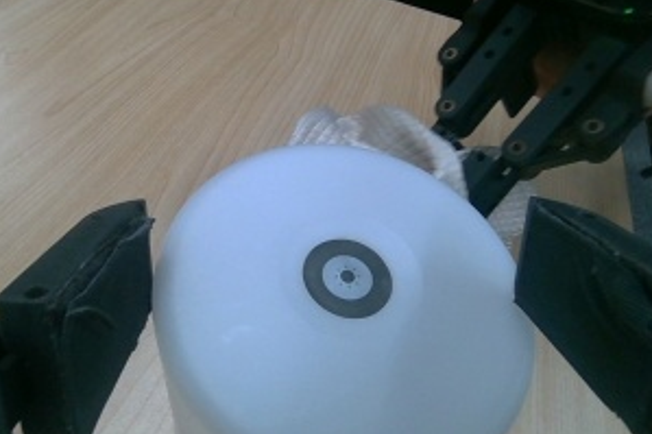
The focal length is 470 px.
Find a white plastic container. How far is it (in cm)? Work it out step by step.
Position in the image: (345, 336)
Endpoints: (153, 303), (511, 303)
Span in pixels = 511 - 153 = 358 px
True span ≈ 6.6 cm
Depth = focal length · true span / span in pixels = 470 · 6.6 / 358 = 8.7 cm
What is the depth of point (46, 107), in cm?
29.3
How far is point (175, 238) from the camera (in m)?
0.09
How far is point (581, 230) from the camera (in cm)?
7.7
